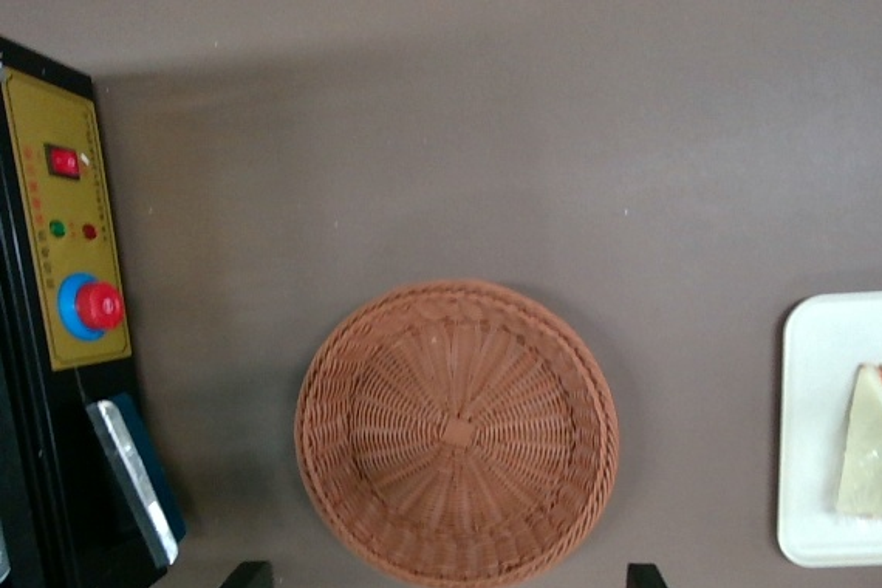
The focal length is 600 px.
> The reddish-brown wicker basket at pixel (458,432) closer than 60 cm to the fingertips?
yes
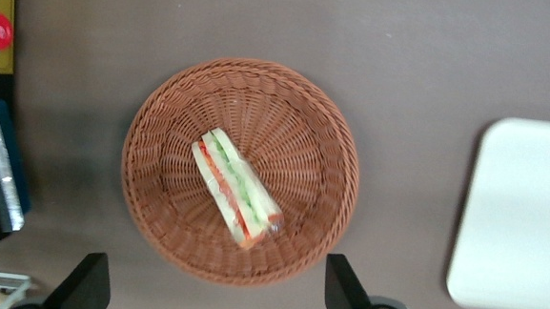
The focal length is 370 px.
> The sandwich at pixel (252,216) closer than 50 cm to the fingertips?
yes
